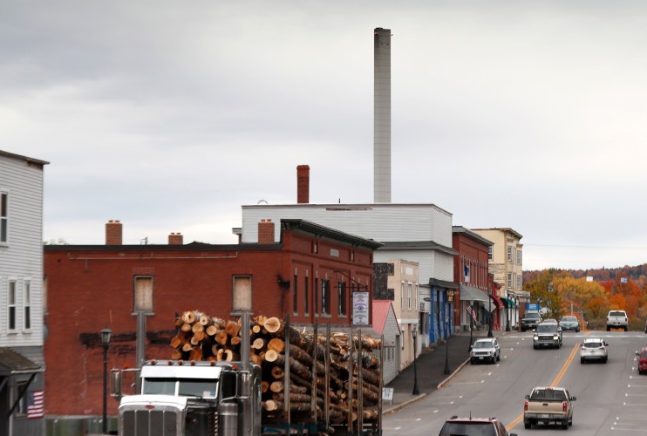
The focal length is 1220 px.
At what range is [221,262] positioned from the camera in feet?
200

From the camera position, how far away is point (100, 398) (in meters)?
61.1

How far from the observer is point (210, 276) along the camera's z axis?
200 ft

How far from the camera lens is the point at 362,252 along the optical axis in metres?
74.6

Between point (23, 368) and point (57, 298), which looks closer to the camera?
point (23, 368)

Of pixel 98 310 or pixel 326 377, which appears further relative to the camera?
pixel 98 310

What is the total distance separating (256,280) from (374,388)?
85.1 ft

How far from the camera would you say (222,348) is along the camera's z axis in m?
28.1

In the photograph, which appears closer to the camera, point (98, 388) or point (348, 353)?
point (348, 353)

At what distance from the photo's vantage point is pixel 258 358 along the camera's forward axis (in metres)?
27.9

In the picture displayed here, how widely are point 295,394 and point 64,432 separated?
18269 millimetres

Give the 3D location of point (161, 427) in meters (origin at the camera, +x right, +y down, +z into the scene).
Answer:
(-3.08, 3.99, 23.28)

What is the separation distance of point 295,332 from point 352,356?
150 inches

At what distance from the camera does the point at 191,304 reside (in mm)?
61128

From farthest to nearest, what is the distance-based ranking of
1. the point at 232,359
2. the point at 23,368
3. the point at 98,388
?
the point at 98,388 > the point at 23,368 > the point at 232,359

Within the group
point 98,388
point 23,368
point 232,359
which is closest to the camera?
point 232,359

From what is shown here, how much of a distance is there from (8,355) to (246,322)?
17500mm

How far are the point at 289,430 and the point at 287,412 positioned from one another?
1.34 ft

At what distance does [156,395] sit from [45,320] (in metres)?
38.9

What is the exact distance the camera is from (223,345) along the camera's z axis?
28103 millimetres

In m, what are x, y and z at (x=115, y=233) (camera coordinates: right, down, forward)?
(-10.87, 0.80, 64.01)

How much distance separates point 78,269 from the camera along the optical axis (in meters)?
62.3

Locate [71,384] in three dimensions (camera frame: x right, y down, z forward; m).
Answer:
(-12.56, 8.26, 60.91)
